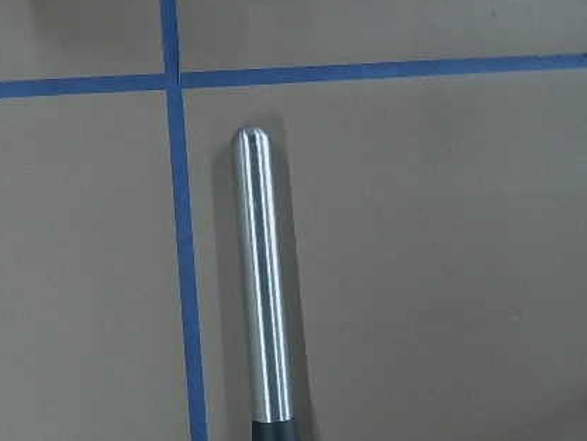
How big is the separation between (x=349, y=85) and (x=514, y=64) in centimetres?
10.8

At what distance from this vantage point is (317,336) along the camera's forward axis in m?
0.40

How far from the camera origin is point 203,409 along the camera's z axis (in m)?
0.39

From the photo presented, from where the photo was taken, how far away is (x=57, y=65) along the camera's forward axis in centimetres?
38.4

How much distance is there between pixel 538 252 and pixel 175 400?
246 millimetres

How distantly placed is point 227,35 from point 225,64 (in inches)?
0.68

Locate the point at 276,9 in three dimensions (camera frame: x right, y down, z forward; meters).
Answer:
(-0.011, -0.130, 0.409)

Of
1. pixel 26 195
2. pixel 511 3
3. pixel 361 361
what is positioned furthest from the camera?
pixel 511 3

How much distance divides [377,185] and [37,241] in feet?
0.69

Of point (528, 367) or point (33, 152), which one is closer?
point (33, 152)

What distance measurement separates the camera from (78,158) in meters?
0.38

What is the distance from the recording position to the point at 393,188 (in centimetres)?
41.6

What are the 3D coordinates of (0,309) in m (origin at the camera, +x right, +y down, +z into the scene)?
(-0.172, 0.052, 0.372)

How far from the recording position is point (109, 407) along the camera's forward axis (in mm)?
379

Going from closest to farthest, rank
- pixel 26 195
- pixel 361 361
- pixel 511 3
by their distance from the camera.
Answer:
1. pixel 26 195
2. pixel 361 361
3. pixel 511 3

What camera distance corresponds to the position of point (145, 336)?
38.5 centimetres

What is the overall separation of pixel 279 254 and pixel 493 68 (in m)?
0.18

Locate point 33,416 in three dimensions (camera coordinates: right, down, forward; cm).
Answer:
(-15.3, 11.5, 37.1)

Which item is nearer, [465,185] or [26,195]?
[26,195]

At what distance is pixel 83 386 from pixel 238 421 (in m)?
0.10

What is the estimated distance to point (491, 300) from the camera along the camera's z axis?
0.42m

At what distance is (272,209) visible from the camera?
0.39 m
